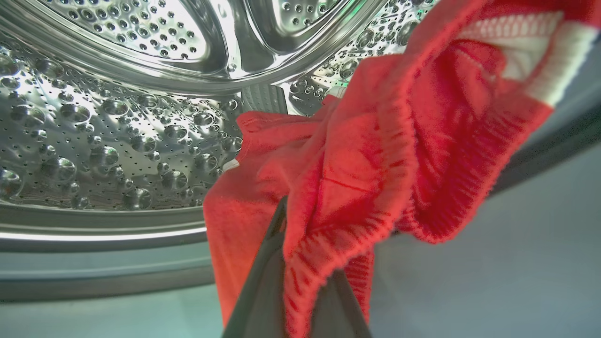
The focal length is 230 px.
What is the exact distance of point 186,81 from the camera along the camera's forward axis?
1.112ft

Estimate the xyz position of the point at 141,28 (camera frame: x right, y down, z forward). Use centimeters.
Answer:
(-20.1, -20.0, 27.5)

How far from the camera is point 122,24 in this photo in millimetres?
265

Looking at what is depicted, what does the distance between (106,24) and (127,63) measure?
0.164ft

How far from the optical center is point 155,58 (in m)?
0.309

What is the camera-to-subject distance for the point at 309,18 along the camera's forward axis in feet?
0.997

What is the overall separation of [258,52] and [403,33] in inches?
8.06

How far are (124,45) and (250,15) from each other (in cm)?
17.1

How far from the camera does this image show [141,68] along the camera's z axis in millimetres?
311

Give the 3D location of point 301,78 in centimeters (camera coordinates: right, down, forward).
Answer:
(0.3, -17.3, 36.6)

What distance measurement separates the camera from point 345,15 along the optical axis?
30.4cm

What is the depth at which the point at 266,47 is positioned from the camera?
0.332 metres

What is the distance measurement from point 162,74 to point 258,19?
160mm

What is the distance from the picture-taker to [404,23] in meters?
0.289

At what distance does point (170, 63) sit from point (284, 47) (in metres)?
0.168

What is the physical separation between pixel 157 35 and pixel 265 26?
143mm

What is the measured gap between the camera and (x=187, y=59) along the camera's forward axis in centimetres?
32.2

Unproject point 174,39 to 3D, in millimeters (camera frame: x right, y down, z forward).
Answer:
(-168, -197, 297)
